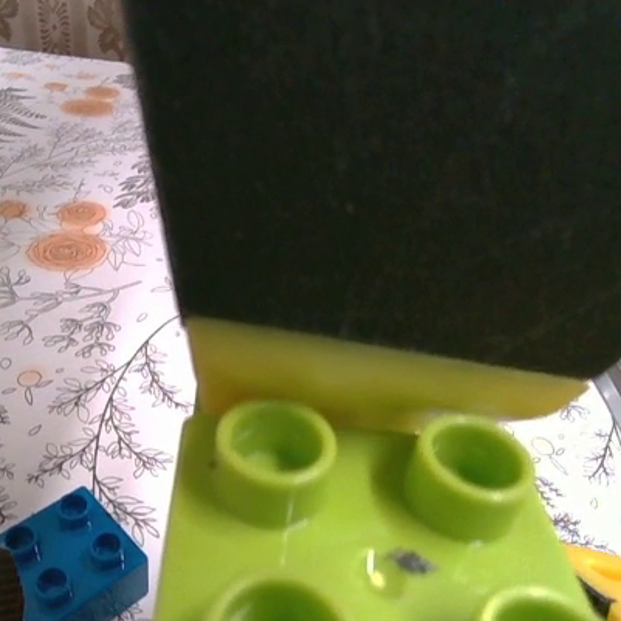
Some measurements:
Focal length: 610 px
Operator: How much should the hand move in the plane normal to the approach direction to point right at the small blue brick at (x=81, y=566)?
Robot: 0.047 metres left; 0.047 metres down
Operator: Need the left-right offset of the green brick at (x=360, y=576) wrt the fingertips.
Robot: 0.009 metres right
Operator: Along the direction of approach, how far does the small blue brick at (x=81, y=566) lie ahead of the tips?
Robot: 0.048 metres
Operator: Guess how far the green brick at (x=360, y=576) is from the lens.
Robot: 0.058 metres
